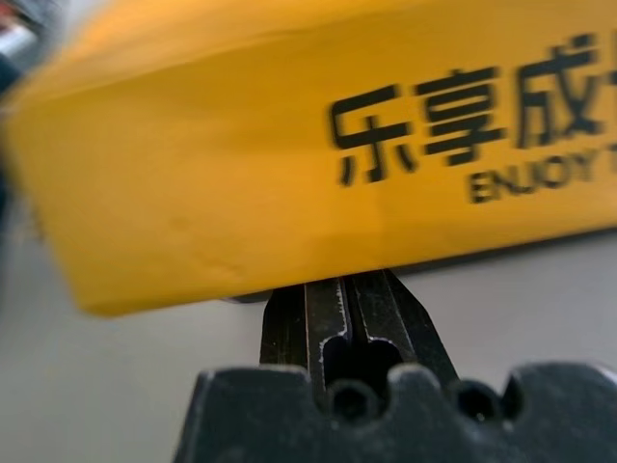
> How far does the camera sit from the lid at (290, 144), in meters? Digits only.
0.061
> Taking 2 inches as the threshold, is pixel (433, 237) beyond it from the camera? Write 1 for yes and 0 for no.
1
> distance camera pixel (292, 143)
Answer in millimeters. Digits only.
61
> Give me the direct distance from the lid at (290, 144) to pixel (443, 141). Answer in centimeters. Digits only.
2.4
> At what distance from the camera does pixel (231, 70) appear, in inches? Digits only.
2.3
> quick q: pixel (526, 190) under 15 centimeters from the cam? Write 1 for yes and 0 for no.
1
